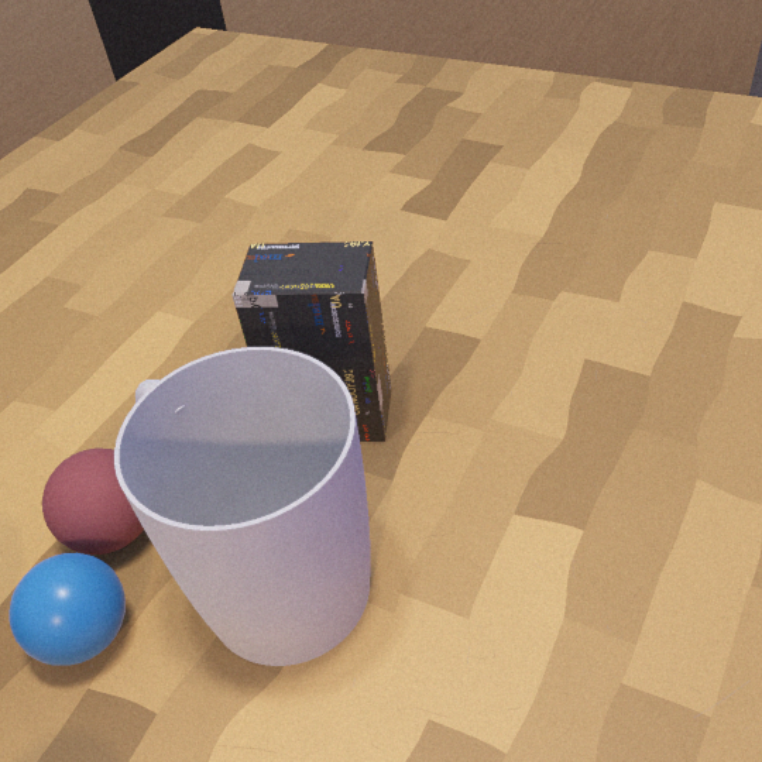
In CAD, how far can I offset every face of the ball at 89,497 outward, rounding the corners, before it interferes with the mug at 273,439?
11 mm
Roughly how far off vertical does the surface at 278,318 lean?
0°
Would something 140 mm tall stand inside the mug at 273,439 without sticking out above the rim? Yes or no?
no
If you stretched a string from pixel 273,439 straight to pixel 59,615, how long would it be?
95 mm
